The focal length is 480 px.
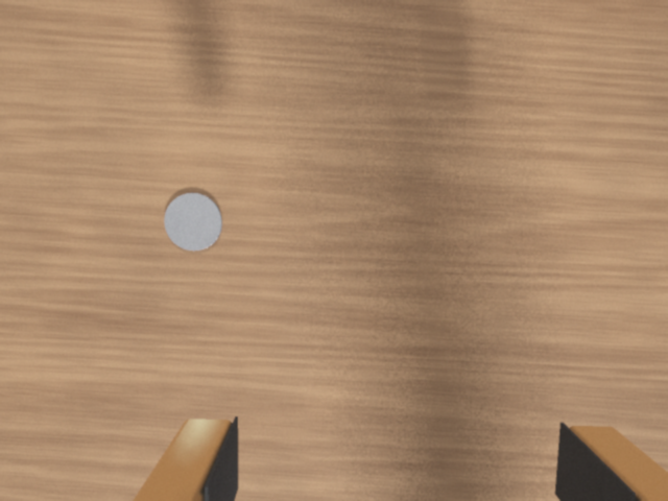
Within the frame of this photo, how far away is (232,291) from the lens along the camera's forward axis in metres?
0.190

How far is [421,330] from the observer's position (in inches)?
7.50

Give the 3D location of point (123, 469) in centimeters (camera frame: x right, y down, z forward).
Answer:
(-8.7, 9.0, 19.9)

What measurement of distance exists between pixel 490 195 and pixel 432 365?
0.070m

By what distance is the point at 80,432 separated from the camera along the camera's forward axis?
197 millimetres

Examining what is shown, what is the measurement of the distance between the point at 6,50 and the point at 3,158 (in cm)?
4.0

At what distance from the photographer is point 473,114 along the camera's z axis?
0.181 meters

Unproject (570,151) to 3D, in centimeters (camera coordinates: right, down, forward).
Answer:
(8.9, -3.7, 18.2)

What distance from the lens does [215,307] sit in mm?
191

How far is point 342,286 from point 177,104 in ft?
0.307

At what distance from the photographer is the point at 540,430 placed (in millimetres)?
194

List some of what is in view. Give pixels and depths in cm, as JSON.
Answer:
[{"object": "coin", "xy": [193, 221], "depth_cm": 18.5}]

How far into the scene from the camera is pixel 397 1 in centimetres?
17.7

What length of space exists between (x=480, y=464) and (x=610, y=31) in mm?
174

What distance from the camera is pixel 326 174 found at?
0.605ft
